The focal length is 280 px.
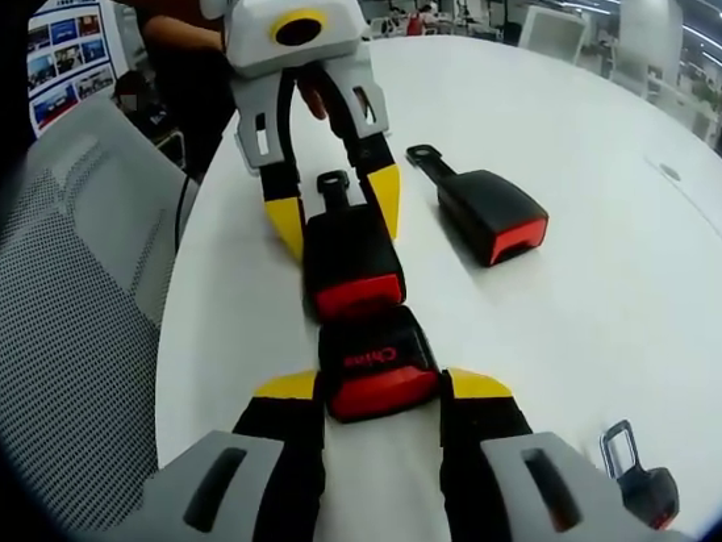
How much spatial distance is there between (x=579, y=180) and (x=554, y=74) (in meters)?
0.631

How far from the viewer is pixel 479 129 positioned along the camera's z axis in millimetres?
277

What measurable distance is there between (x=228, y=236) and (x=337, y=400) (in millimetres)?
179

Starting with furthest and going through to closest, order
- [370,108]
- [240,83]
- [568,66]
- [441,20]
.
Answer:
[441,20] → [568,66] → [370,108] → [240,83]

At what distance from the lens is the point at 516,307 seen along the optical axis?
0.140 metres

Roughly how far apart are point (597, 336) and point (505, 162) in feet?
0.601

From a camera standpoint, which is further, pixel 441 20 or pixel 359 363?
pixel 441 20

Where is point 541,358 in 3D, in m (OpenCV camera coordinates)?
(0.093, 0.048, 0.119)

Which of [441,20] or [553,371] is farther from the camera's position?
[441,20]

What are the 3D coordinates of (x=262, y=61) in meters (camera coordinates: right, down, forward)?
(-0.054, -0.109, 0.109)

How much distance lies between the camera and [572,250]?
0.505 ft

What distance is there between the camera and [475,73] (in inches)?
18.35

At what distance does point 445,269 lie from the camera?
166 millimetres

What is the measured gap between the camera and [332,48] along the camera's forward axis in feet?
0.370

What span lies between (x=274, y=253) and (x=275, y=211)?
0.040 meters

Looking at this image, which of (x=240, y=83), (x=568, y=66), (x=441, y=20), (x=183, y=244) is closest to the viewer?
(x=240, y=83)

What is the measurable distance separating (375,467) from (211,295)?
15.8 cm

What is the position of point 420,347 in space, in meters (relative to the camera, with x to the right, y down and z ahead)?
(0.025, 0.033, 0.113)

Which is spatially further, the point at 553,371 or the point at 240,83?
the point at 240,83

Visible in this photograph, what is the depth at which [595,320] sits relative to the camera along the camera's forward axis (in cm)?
12.1

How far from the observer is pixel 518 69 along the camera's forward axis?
50.5cm

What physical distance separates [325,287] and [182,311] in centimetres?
12.9

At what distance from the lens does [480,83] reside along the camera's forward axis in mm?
406
